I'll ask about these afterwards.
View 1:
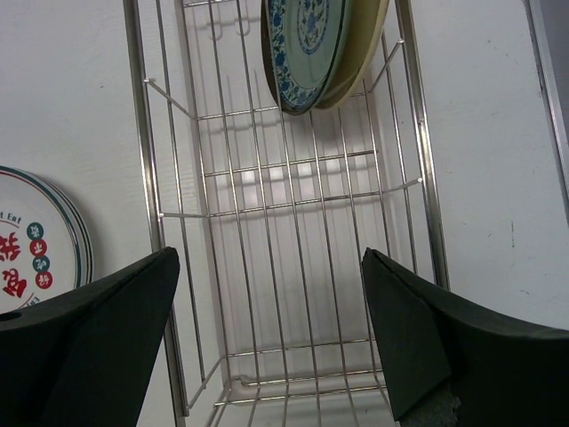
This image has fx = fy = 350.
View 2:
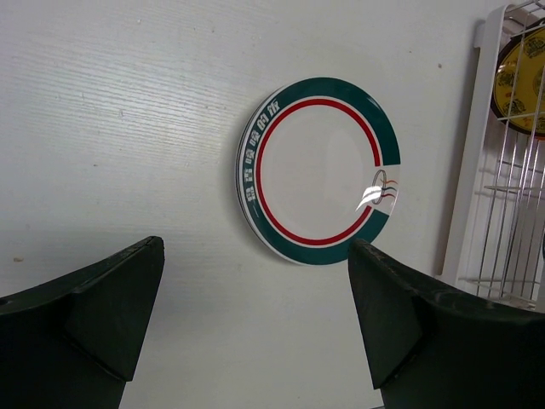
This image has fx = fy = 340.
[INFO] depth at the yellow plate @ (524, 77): 16.3 inches
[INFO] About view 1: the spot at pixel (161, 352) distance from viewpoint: 14.2 inches
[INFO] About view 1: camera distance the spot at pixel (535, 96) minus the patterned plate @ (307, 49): 2.6 inches
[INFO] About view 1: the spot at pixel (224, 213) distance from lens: 13.8 inches
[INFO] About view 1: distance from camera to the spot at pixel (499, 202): 13.5 inches
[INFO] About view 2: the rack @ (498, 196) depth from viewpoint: 19.8 inches
